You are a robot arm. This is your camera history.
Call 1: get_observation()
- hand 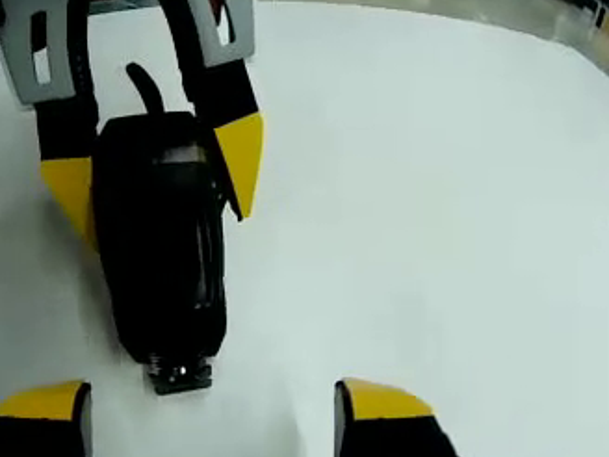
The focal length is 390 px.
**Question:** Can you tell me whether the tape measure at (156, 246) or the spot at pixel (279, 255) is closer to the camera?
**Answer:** tape measure at (156, 246)

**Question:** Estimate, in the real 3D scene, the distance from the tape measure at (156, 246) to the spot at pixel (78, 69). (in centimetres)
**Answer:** 7.2

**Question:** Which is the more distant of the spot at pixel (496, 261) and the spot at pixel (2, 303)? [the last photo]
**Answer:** spot at pixel (496, 261)

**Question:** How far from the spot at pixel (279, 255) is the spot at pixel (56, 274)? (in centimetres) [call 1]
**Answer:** 11.8

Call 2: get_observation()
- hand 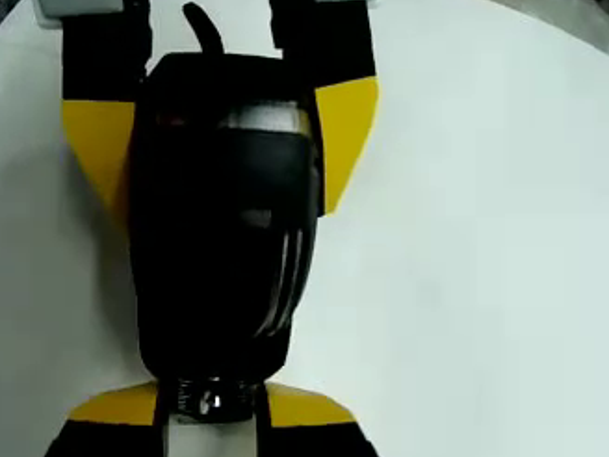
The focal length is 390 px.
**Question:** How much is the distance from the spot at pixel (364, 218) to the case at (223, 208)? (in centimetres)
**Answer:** 11.2

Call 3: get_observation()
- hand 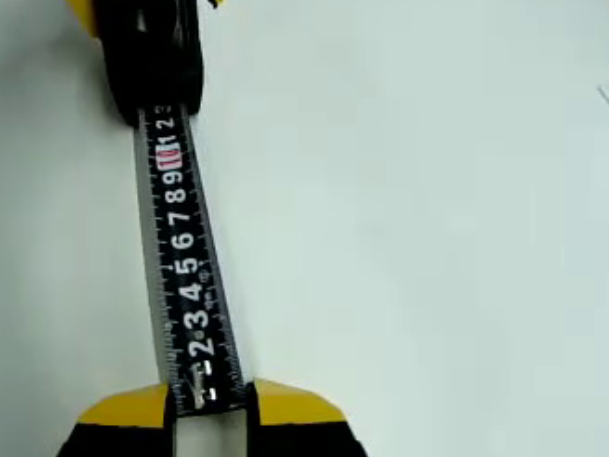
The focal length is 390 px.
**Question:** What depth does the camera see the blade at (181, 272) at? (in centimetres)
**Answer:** 13.4

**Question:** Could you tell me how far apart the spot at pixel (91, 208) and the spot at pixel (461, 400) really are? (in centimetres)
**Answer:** 17.5

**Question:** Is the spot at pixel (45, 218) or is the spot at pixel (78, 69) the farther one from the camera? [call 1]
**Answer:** spot at pixel (45, 218)

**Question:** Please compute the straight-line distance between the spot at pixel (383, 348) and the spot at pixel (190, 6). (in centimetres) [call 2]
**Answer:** 27.5

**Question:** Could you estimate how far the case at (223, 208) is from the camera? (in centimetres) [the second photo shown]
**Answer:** 8.4

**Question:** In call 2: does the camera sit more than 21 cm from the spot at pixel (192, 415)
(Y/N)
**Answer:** N.

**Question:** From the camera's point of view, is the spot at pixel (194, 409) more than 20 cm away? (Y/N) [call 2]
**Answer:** N.

